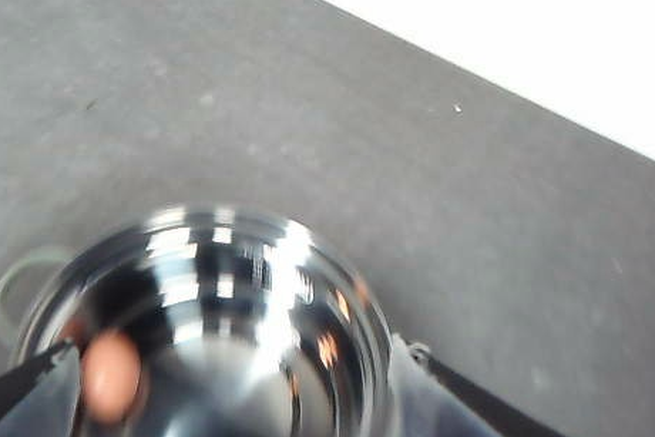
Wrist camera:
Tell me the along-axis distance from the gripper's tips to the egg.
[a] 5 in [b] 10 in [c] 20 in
[b]
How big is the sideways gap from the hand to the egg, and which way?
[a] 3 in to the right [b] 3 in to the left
[b]
